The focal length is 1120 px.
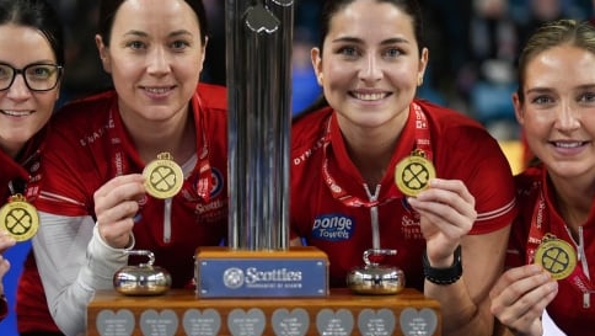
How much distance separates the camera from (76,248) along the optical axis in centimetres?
245

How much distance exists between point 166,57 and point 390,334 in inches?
32.7

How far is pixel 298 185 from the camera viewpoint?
8.58ft

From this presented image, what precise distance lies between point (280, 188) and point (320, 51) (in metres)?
0.48

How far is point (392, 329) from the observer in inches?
83.3

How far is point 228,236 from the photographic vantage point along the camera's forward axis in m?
2.50

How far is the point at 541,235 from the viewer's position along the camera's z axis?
8.21 feet

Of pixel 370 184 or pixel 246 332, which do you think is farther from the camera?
pixel 370 184

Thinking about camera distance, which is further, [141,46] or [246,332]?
[141,46]

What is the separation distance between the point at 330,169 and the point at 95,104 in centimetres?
60

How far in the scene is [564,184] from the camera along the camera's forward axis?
2540mm

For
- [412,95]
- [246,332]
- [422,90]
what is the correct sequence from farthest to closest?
[422,90], [412,95], [246,332]

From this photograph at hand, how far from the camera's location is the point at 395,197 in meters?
2.56

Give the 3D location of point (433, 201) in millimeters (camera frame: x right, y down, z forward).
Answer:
(262, 64, 2169)

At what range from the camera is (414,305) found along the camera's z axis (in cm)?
212

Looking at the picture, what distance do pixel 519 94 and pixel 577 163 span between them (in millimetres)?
247

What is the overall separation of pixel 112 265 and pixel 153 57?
1.66 ft

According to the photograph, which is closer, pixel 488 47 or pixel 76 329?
pixel 76 329

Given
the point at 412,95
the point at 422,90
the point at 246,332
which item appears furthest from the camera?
the point at 422,90

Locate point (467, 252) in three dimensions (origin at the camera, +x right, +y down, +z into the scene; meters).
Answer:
(0.38, 0.19, 2.50)

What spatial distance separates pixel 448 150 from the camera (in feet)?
8.48

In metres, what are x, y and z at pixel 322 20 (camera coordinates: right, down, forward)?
(0.06, -0.34, 2.59)

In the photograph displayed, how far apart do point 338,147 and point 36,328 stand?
37.3 inches
